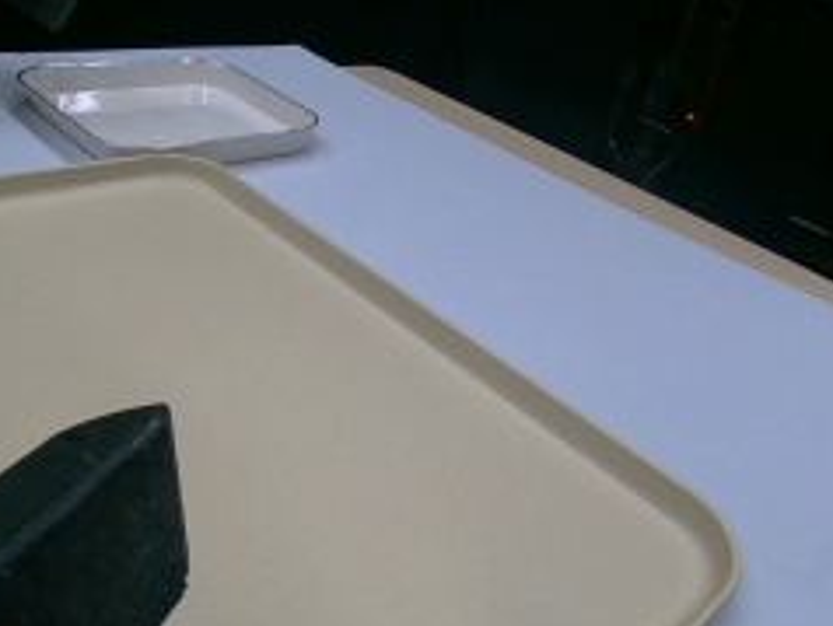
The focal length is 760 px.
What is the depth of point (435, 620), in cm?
22.6
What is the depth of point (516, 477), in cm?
28.2
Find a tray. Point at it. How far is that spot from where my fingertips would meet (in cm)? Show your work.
Where the fingertips would meet: pixel (541, 428), depth ≈ 11.2 cm
Tray: pixel (187, 106), depth ≈ 53.5 cm
Forward = object depth − fingertip depth = 53.5 − 11.2 = 42.3 cm
Right of the fingertips ≈ -21.7 cm
Down from the fingertips ≈ -20.2 cm
Straight-line distance = √(forward² + right² + down²) = √(42.3² + (-21.7)² + (-20.2)²) = 51.7 cm
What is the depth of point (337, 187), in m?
0.470
